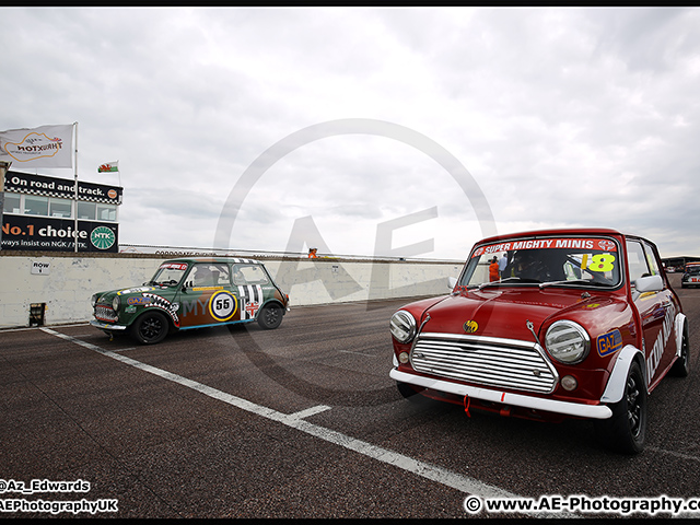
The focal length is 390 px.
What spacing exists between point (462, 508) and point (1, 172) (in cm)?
2340

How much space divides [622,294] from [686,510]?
1605 millimetres

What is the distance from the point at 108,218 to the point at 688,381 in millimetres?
26019

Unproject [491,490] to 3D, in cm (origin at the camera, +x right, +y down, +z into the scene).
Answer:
(83, 134, 230)

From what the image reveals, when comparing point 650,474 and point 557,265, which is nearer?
point 650,474

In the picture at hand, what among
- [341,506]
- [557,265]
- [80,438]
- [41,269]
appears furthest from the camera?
[41,269]

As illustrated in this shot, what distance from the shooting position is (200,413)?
3.67 m

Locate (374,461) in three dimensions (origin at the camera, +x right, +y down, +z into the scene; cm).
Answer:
(17, 135, 266)

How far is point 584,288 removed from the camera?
3394 mm

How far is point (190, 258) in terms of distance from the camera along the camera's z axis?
8.00 m

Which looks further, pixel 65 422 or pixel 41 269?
pixel 41 269

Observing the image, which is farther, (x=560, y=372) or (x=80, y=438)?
(x=80, y=438)

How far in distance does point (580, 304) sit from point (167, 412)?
12.1ft

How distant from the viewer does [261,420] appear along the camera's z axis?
3.47m

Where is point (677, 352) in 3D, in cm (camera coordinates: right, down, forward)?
(363, 100, 429)

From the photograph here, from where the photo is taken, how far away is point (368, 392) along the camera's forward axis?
166 inches

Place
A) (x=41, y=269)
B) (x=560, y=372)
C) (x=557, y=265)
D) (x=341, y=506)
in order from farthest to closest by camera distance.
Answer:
(x=41, y=269)
(x=557, y=265)
(x=560, y=372)
(x=341, y=506)

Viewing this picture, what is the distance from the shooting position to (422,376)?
313cm

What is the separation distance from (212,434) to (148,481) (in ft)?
2.35

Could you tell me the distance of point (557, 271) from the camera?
3.70 meters

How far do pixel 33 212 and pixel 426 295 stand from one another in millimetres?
20570

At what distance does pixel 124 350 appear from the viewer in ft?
22.0

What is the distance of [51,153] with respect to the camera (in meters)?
14.0
